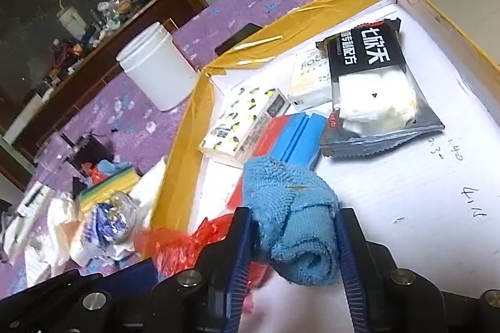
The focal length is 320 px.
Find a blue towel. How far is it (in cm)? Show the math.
Pixel: (294, 207)
Endpoints: (291, 164), (291, 281)
Size in the image = 281 - 164 = 117 px
True size: about 4.6 cm
Distance = focal length * true size / size in the image = 320 * 4.6 / 117 = 12.6 cm
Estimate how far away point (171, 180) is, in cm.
24.6
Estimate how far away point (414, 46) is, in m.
0.240
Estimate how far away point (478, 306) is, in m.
0.061
